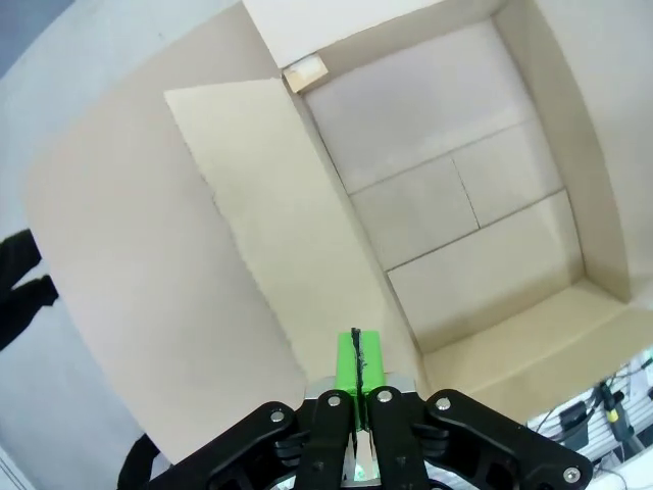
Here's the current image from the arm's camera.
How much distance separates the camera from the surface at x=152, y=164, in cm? about 42.4 cm
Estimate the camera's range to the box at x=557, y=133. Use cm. about 34.0 cm
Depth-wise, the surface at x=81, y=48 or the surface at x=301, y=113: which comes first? the surface at x=301, y=113
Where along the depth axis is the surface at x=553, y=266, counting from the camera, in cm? about 40.5 cm
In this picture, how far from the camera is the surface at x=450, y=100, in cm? about 37.3 cm
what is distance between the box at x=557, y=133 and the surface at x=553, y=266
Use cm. about 16.8 cm
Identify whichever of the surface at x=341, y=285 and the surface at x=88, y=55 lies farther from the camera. the surface at x=88, y=55
